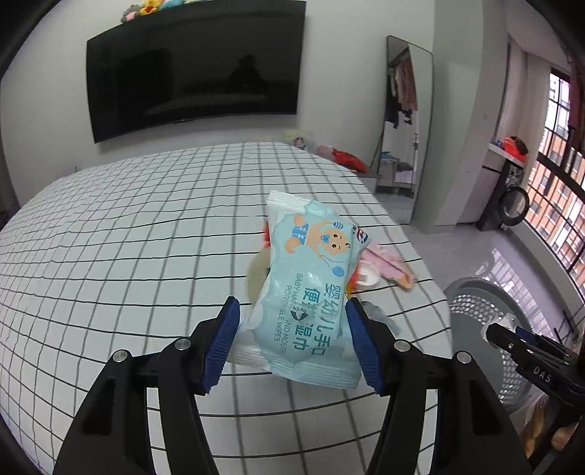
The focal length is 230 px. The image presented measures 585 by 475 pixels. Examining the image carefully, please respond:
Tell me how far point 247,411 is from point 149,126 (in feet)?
5.014

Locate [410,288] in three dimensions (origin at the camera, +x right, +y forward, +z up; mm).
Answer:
(150, 254, -56)

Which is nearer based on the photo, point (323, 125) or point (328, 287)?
point (328, 287)

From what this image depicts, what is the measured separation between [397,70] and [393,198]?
0.986 meters

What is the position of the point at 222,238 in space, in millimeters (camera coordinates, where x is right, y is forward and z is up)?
(-98, 304, 8)

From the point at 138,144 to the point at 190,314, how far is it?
4.987 ft

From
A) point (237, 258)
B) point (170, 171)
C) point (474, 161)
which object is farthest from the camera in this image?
point (474, 161)

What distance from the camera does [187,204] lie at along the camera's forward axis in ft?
1.201

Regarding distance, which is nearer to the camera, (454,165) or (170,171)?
(170,171)

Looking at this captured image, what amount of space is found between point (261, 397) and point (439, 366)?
151 millimetres

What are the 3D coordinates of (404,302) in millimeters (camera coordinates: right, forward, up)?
(134, 238, -69)

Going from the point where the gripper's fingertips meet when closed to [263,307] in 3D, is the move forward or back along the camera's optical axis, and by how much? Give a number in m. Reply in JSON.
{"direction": "back", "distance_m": 0.028}

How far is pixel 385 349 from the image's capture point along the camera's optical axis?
7.0 centimetres

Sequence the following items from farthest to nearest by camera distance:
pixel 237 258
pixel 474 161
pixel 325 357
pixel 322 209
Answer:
pixel 474 161
pixel 237 258
pixel 322 209
pixel 325 357

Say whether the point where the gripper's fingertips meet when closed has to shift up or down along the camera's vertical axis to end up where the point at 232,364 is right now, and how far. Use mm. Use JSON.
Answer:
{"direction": "down", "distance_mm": 74}

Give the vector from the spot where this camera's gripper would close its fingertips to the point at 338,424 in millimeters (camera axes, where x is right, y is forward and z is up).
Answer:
(38, 9, -115)

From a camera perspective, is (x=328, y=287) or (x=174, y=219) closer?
(x=328, y=287)

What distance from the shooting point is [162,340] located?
0.183 m

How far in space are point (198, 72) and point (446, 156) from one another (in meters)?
1.736

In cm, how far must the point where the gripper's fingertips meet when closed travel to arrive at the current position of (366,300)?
14.1

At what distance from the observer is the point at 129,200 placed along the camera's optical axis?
37.3 cm

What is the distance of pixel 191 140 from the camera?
1241 mm

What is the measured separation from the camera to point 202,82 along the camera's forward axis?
97.0cm

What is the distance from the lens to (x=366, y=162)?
157.0 cm

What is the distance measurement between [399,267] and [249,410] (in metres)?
0.231

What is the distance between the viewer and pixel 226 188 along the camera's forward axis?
1.353 feet

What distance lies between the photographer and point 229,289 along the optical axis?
0.793 feet
